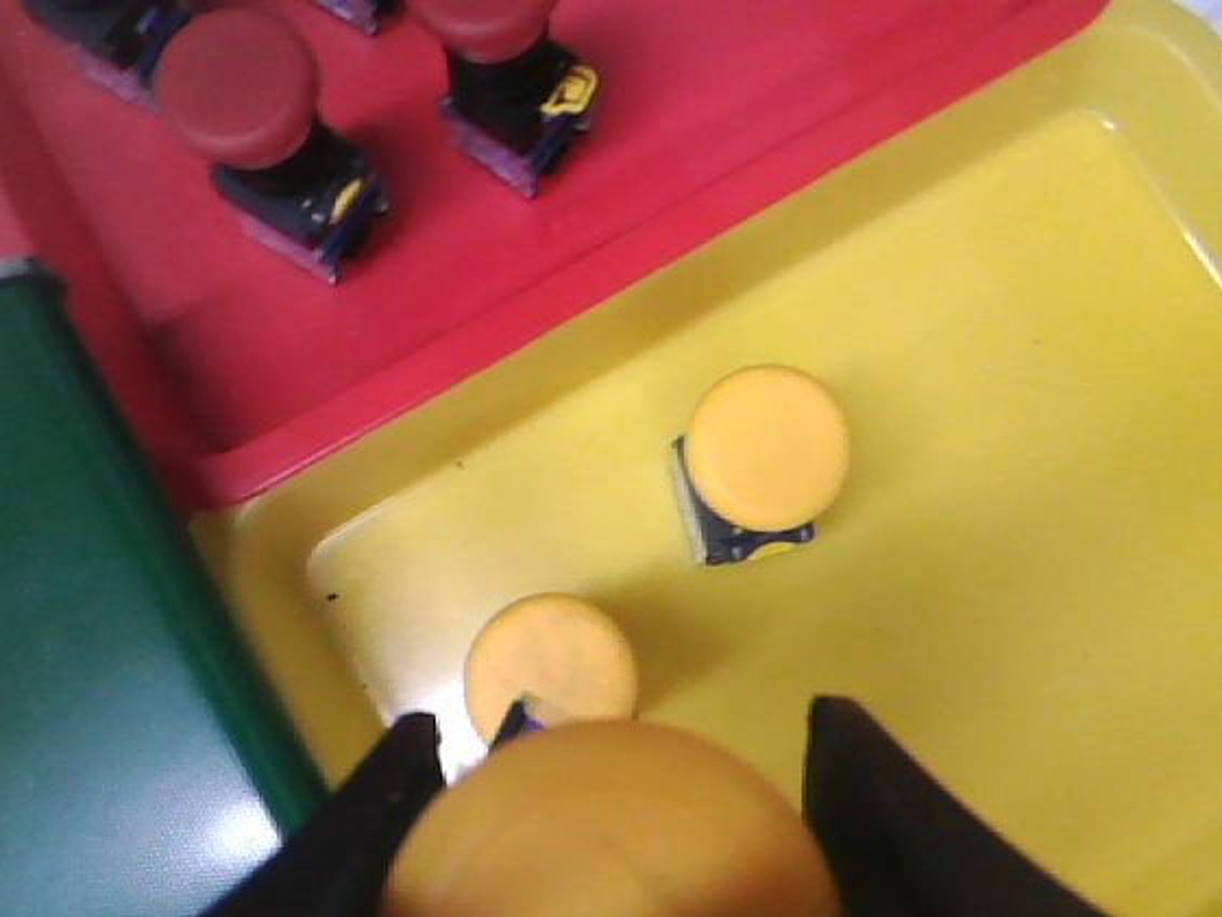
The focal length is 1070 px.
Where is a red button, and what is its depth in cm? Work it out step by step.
Location: (236, 77)
Opposite edges: (160, 61), (315, 113)
Apparent size = sqrt((315 - 160)^2 + (113 - 61)^2) = 163 px
Actual size ≈ 3.7 cm
Distance from the camera = focal length * actual size / apparent size = 1070 * 3.7 / 163 = 24.3 cm
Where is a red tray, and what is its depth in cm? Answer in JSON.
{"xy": [245, 369], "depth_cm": 31.4}
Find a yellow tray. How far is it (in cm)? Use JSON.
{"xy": [1053, 299], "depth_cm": 33.0}
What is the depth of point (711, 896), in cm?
8.1
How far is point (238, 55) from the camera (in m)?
0.253
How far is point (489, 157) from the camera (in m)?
0.319
